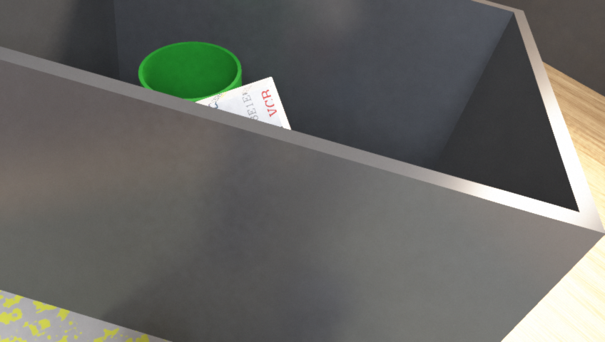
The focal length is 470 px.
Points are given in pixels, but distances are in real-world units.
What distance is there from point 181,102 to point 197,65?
0.753 feet

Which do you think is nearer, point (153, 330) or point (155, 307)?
point (155, 307)

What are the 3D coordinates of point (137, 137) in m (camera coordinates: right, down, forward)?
(-0.081, -0.016, 0.233)

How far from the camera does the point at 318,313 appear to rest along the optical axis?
11.72 inches

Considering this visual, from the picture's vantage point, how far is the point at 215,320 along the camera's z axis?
1.081ft

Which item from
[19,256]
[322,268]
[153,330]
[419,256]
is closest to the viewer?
[419,256]

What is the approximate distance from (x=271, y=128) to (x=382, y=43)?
10.08 inches

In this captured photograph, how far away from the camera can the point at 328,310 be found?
0.293m

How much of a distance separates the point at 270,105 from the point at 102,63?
24.4cm

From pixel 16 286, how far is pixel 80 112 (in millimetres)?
204

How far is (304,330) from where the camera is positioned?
1.029 feet

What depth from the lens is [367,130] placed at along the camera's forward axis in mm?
505

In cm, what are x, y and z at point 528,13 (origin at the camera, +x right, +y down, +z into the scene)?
(41.6, -28.9, 87.4)

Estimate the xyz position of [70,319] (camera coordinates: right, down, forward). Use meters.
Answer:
(-0.176, 0.113, 0.361)

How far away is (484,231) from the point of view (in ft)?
0.740

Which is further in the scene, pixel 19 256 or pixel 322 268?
pixel 19 256

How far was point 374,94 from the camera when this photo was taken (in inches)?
18.71

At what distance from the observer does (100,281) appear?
327 millimetres

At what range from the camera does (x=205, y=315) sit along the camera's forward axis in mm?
328

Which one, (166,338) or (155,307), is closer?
(155,307)

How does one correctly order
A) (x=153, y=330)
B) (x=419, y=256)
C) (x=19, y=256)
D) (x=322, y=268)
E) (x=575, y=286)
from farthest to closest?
(x=575, y=286), (x=153, y=330), (x=19, y=256), (x=322, y=268), (x=419, y=256)

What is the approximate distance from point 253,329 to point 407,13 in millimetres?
292

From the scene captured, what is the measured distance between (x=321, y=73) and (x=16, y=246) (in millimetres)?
300
